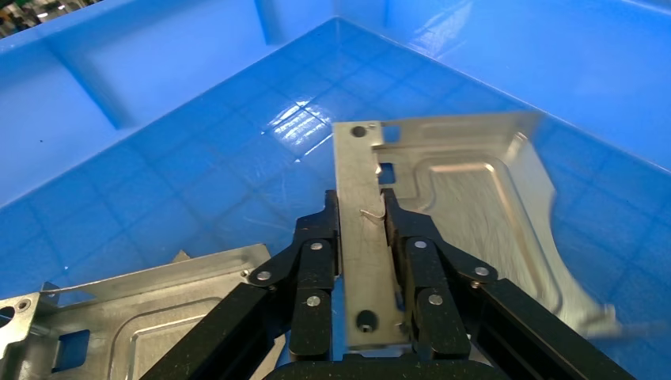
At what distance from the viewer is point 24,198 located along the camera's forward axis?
254 millimetres
